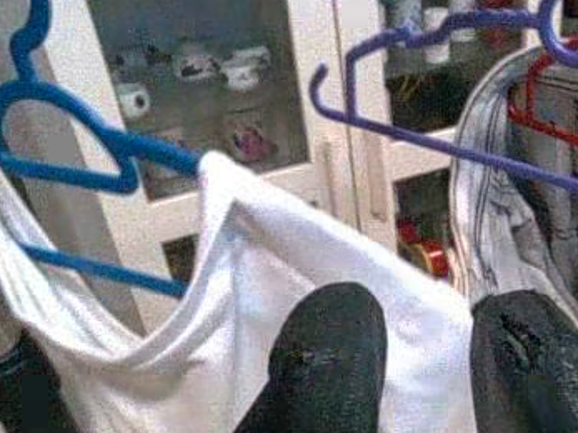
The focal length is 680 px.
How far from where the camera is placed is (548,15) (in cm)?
33.9

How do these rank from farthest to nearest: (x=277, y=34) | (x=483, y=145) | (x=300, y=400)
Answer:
(x=277, y=34) → (x=483, y=145) → (x=300, y=400)

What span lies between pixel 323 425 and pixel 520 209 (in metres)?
0.446

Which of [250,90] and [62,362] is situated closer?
[62,362]

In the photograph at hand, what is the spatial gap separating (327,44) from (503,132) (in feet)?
1.722

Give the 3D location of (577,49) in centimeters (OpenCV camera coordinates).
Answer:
(16.0, -9.4, 36.9)

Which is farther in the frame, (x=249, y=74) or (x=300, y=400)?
(x=249, y=74)

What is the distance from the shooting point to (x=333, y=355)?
0.075 m

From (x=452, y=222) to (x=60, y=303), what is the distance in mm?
237

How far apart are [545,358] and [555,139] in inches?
16.10

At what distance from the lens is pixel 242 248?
244 millimetres

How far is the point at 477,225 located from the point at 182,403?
9.62 inches

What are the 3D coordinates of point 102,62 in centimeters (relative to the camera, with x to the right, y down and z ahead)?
(-22.3, -18.5, 87.1)

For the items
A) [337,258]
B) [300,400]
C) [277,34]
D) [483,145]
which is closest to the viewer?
[300,400]

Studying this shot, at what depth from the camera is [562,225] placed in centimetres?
47.2

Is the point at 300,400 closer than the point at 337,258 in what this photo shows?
Yes

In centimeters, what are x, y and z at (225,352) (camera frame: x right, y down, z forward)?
(-2.3, 5.1, 25.7)

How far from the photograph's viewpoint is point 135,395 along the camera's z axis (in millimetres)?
289

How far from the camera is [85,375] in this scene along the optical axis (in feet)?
0.980

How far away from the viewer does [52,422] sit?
12.26 inches

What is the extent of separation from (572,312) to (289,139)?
59.3 cm

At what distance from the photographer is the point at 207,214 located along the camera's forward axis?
235 mm

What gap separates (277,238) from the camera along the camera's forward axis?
0.236 metres
